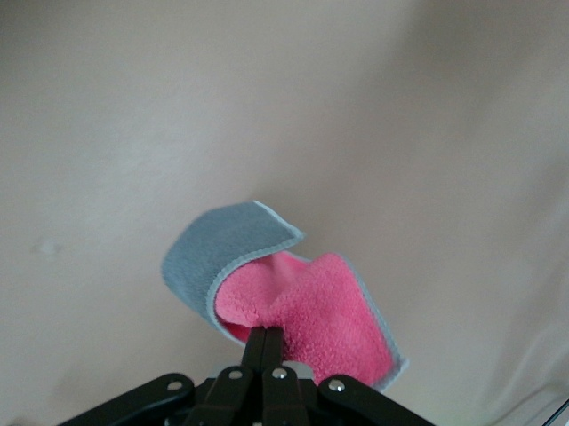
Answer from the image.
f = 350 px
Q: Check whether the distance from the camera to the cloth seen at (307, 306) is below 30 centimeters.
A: yes
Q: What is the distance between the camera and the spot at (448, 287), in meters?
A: I'd say 0.570 meters.
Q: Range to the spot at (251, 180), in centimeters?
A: I'd say 48.3 centimeters.
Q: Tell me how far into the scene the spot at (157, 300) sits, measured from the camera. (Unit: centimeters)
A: The camera is 46.2 centimeters from the spot at (157, 300).
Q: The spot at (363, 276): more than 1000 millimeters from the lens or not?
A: no
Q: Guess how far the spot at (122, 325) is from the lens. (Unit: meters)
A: Estimated at 0.453 meters.
